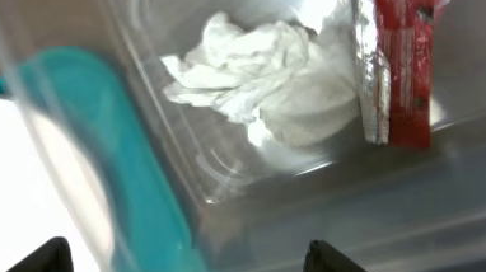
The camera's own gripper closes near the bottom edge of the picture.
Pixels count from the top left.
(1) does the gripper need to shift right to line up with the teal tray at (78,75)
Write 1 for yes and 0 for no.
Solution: 0
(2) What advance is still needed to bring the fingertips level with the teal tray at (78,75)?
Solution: 0.142 meters
